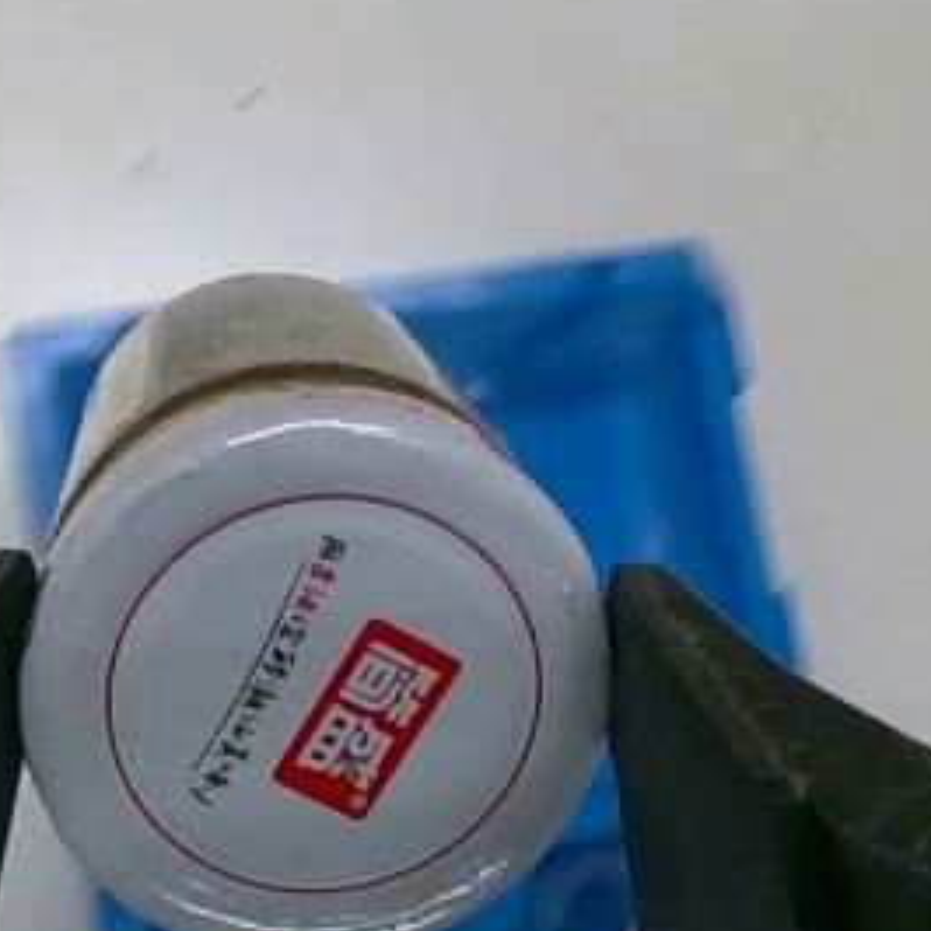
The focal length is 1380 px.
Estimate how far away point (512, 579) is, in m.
0.136
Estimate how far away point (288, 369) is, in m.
0.146
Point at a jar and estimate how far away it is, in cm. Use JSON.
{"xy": [313, 666], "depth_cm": 13.7}
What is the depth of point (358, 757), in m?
0.141
